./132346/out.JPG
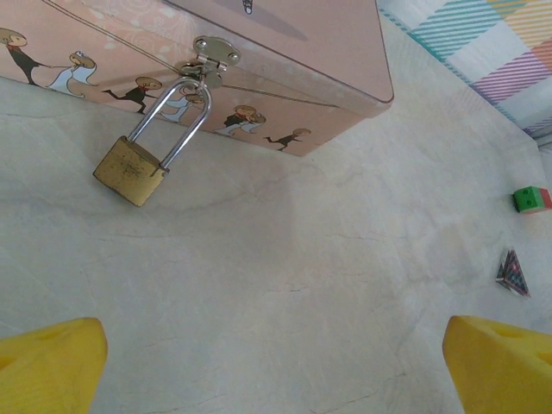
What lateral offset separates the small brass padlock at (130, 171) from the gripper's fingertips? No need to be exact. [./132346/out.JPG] Just about 73 millimetres to the left.
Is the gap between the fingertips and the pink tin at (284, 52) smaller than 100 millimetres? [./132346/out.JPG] nope
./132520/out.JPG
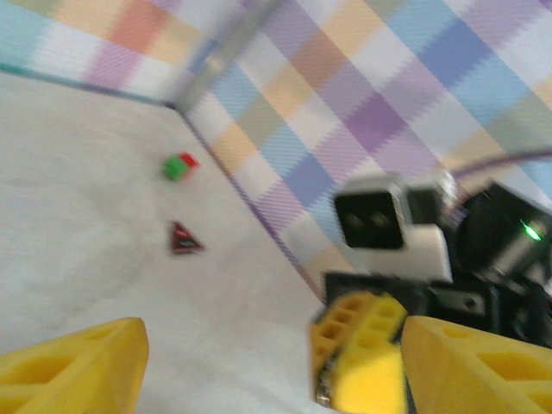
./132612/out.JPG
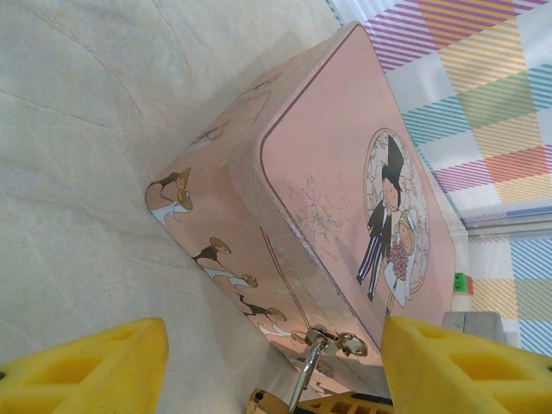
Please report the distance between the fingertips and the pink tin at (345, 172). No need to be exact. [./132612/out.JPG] About 114 millimetres.
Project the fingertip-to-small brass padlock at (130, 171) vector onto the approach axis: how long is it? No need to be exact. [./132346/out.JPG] 97 millimetres in the pointing direction.
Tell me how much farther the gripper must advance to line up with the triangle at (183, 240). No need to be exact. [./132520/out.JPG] I'd say 343 millimetres.
